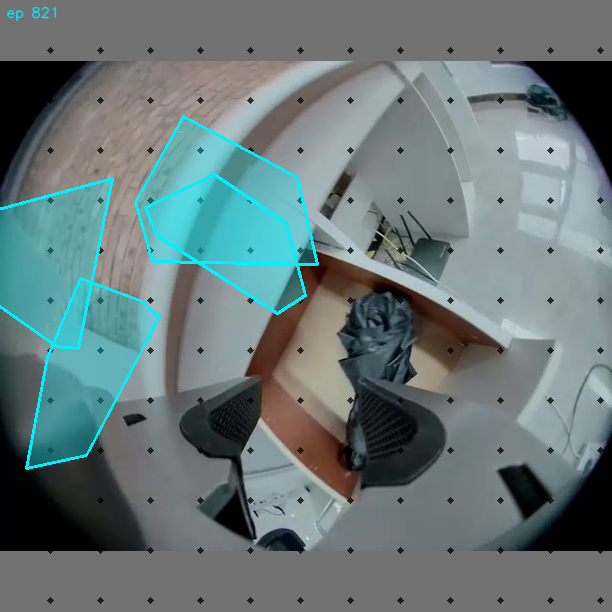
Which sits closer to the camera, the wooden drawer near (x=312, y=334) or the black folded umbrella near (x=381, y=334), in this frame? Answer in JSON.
{"answer": "black folded umbrella"}
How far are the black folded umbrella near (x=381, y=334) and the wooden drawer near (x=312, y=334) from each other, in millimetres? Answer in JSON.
{"answer_mm": 161}
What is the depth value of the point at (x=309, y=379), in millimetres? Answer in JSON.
{"answer_mm": 282}
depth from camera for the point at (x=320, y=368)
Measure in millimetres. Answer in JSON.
{"answer_mm": 270}
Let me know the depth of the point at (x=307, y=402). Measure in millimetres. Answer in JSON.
{"answer_mm": 278}
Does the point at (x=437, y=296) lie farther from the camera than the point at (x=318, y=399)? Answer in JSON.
{"answer": false}
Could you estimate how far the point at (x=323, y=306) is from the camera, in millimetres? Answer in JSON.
{"answer_mm": 287}
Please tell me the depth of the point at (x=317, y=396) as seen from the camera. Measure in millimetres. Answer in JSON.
{"answer_mm": 267}
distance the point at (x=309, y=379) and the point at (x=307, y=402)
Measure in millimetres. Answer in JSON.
{"answer_mm": 55}
